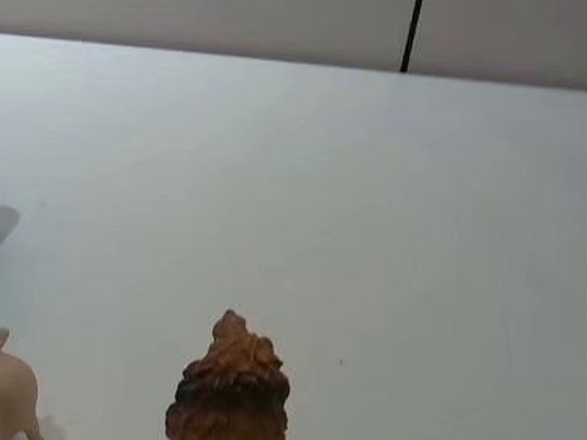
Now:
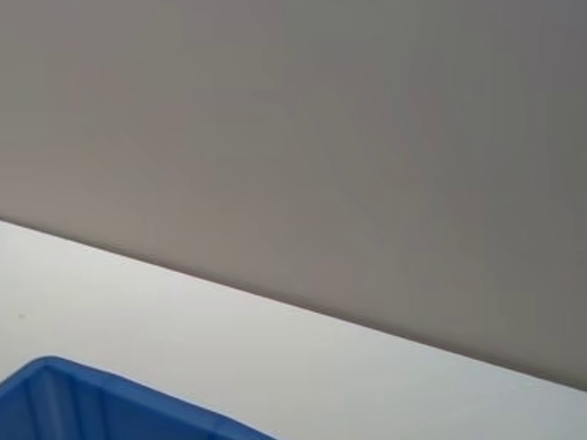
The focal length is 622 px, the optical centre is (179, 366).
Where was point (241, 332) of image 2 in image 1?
out of view
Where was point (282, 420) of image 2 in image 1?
out of view
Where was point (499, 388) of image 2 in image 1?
[220, 66]
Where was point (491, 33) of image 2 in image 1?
out of view
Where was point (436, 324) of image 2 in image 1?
[159, 19]
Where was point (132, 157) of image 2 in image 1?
out of view
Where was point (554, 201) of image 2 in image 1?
out of view
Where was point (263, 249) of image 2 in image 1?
out of view
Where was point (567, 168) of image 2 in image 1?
out of view
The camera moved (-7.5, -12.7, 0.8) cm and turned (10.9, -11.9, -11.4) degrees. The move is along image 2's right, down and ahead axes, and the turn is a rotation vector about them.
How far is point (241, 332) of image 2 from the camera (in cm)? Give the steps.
Same point in image 1: out of view, so can't triangulate
Depth by eye ≈ 51.9 cm
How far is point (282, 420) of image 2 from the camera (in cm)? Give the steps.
Same point in image 1: out of view, so can't triangulate
Depth by eye ≈ 43.0 cm
